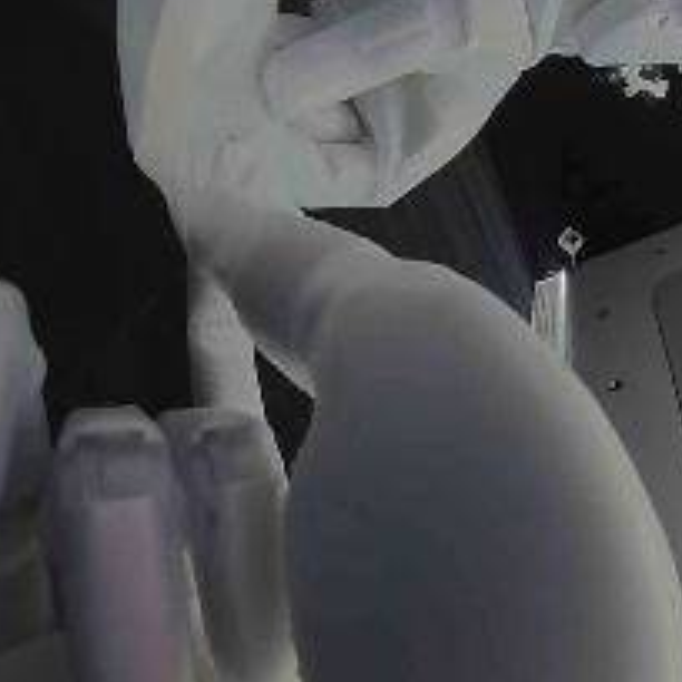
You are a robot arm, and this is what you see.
(1) Does the gap between the lens and the point at <115, 155> exceed 1 m?
(a) Yes
(b) No
Solution: (b)
(2) Is the point at <85, 41> or is the point at <596, 115> the farther one from the camera?
(a) the point at <596, 115>
(b) the point at <85, 41>
Solution: (a)
(3) Report the depth value at the point at <626, 312>.
(a) 3.92 m
(b) 2.18 m
(c) 1.22 m
(d) 7.04 m
Solution: (b)
(4) Looking at this photo, what's the depth of the point at <576, 185>?
(a) 1.26 m
(b) 5.44 m
(c) 2.62 m
Solution: (c)
(5) In this image, is the point at <596, 349> over 3 m away from the camera?
(a) Yes
(b) No
Solution: (b)
(6) What depth would a depth sensor at the camera report for the point at <105, 105>?
(a) 1.29 m
(b) 2.52 m
(c) 0.34 m
(d) 0.66 m
Solution: (d)
(7) Straight-line distance, the point at <596, 349> to the point at <115, 155>?
(a) 0.50 m
(b) 1.37 m
(c) 2.26 m
(d) 0.83 m
Solution: (c)
